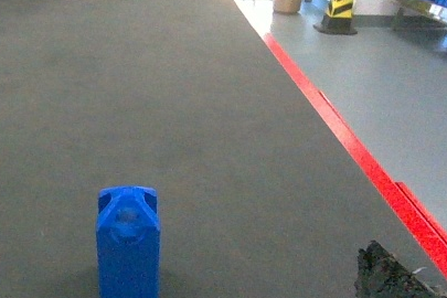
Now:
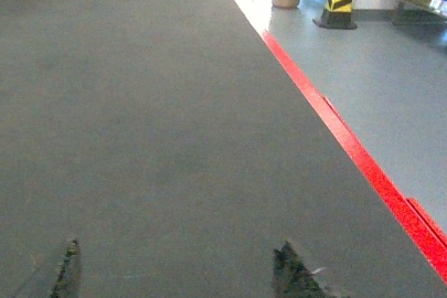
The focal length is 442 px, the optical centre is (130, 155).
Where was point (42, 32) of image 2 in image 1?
[47, 30]
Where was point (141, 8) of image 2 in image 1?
[144, 8]
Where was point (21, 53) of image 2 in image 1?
[27, 49]
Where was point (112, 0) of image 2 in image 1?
[115, 1]
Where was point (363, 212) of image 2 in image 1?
[354, 194]
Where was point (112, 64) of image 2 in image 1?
[115, 60]
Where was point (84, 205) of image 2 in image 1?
[89, 186]
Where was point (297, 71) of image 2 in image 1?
[294, 67]
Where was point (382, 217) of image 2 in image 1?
[372, 199]
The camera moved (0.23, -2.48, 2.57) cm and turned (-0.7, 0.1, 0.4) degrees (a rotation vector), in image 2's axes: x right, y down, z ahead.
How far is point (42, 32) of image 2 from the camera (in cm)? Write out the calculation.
In image 1: (47, 30)
Lens distortion: small
Without the rotation = (47, 30) rotated by (0.7, -0.1, -0.4) degrees = (45, 25)
Parallax in y = 25 - 32 = -7 px, too small to triangulate
Depth by eye ~ 101.9 cm
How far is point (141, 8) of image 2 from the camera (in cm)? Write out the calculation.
In image 1: (144, 8)
Lens distortion: small
Without the rotation = (144, 8) rotated by (0.7, -0.1, -0.4) degrees = (142, 2)
Parallax in y = 2 - 8 = -6 px, too small to triangulate
Depth by eye ~ 121.5 cm
